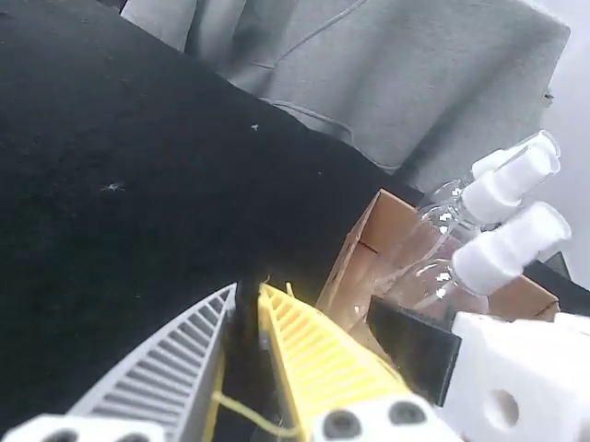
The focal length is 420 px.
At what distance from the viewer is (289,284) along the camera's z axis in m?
0.28

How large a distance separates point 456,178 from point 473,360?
0.56 meters

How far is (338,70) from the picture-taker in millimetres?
599

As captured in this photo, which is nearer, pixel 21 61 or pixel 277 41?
pixel 21 61

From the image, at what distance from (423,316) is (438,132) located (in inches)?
20.42

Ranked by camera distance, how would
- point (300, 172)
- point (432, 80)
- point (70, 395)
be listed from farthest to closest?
point (432, 80) → point (300, 172) → point (70, 395)

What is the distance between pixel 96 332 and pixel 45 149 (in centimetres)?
13.8

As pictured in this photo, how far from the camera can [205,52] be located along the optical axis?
0.63 metres

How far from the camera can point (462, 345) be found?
0.456ft

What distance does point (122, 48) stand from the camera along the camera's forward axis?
0.40m

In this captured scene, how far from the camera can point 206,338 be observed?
0.351 ft

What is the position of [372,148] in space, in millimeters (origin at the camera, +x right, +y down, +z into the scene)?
(139, -108, 657)

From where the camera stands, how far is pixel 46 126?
0.29 metres

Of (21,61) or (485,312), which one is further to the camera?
(21,61)

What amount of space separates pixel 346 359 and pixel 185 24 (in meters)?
0.61

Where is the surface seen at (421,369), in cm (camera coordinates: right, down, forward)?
(5.0, 5.6, 15.4)

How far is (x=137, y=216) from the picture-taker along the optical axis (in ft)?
0.87

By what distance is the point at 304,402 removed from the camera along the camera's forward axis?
8.8 cm

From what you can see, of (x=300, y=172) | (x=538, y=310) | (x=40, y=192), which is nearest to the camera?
(x=40, y=192)

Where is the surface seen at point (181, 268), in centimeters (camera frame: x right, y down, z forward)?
(-6.2, 3.1, 25.1)

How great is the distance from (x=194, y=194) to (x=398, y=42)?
404 mm

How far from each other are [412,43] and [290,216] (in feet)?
1.20

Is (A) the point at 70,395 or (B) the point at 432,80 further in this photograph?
(B) the point at 432,80
